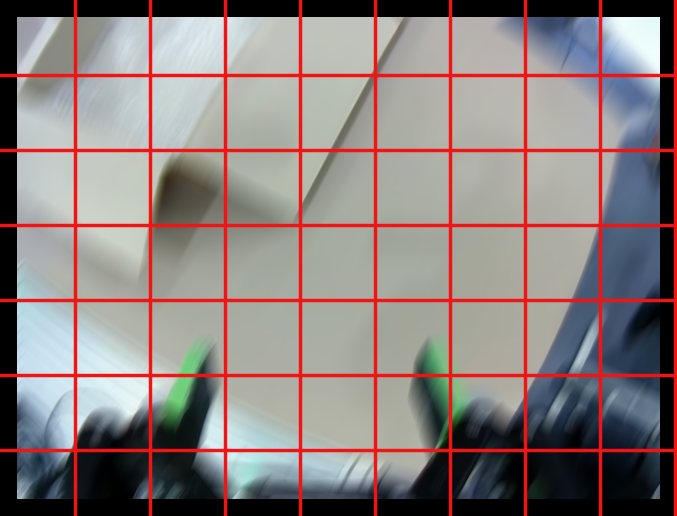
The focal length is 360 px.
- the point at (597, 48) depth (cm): 125.3
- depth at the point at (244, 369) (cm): 38.3
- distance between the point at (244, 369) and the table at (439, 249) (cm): 25.1
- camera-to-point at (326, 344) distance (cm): 38.5
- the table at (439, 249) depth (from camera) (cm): 38.6
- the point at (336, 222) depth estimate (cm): 38.0
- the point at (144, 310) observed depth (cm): 37.6
